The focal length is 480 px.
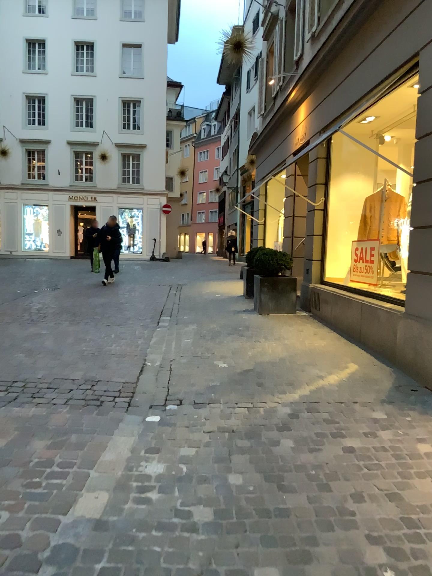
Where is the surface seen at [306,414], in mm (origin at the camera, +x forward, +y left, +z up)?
(3361, -637, -928)

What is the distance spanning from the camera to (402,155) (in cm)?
441

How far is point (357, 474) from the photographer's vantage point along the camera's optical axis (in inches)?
98.2

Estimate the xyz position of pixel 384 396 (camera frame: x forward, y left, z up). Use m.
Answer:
(3.73, -1.32, -0.89)

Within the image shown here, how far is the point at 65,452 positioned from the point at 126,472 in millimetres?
410

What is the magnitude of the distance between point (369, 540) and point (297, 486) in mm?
477

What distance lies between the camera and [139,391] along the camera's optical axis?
3.75 meters

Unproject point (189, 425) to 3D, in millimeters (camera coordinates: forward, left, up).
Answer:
(3148, 171, -943)

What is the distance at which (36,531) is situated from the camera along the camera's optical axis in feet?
6.48

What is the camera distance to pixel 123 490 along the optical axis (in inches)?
91.3

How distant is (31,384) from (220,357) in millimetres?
1808

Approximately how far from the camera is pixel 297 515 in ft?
7.03

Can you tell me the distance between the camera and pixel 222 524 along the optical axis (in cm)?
207

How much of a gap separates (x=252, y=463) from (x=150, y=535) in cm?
80

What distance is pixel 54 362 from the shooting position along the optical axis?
4.40 m

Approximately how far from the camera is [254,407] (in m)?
3.49
